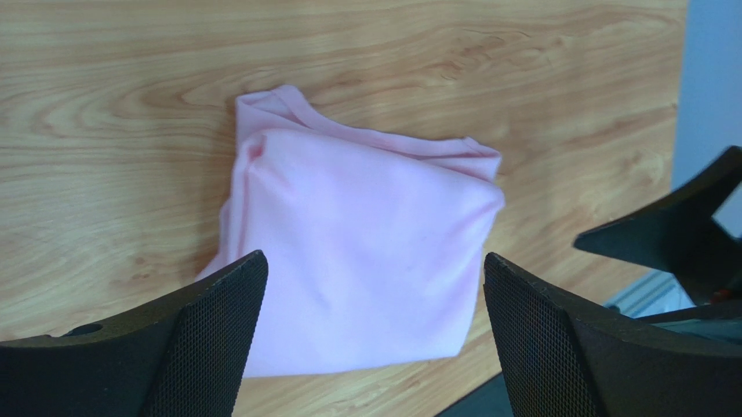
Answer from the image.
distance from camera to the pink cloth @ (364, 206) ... 28.1 centimeters
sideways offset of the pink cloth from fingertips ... left by 0.9 centimeters
